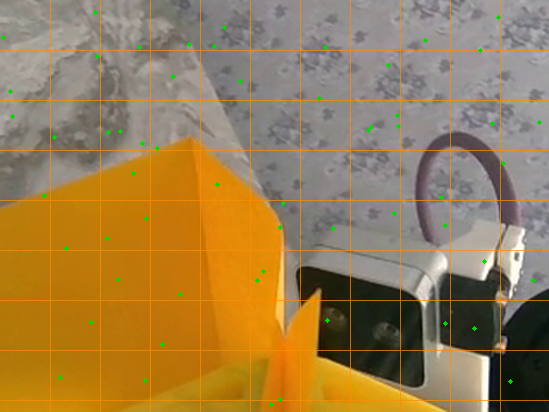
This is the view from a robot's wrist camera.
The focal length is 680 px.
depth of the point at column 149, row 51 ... 0.602 m
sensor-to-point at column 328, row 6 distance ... 0.661 m
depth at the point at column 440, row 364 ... 0.210 m
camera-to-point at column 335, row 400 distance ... 0.080 m
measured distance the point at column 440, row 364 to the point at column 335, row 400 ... 0.139 m
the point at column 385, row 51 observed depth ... 0.656 m
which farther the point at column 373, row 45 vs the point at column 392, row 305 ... the point at column 373, row 45
